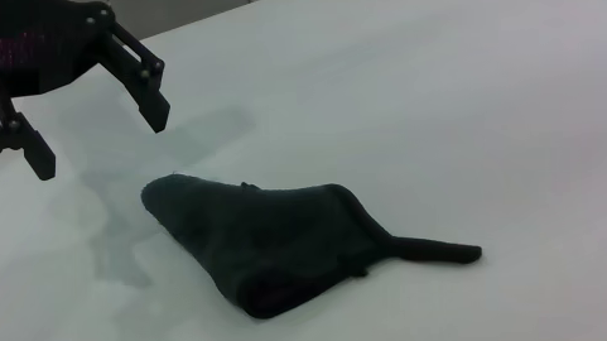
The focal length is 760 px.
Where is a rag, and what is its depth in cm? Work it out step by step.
Location: (285, 241)
Edge pixels: (181, 244), (471, 263)
Size in the image = √((471 - 181)² + (263 - 244)²) = 291 px
Physical size ≈ 15.4 cm
Depth = focal length × physical size / size in the image = 760 × 15.4 / 291 = 40.2 cm
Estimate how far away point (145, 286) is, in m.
0.429
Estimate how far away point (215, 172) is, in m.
0.507
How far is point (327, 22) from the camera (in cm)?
65.0
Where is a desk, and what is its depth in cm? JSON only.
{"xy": [519, 114], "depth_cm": 48.1}
